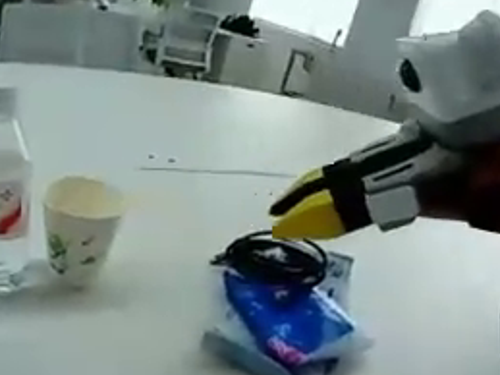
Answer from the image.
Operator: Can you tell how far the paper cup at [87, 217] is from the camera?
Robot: Approximately 30.2cm
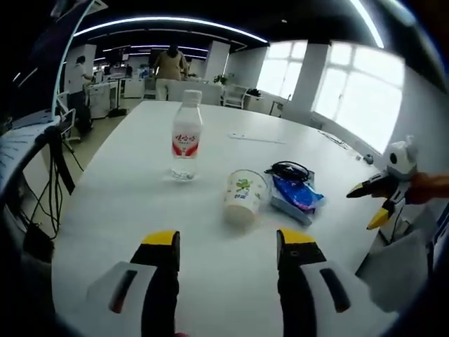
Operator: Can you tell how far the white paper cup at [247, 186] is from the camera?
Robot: Approximately 23.3cm
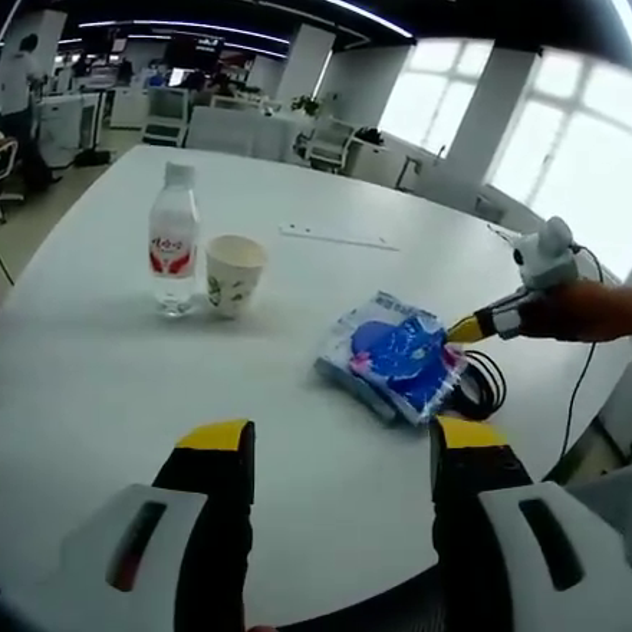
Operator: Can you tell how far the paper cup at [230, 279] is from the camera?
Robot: Approximately 31.0cm
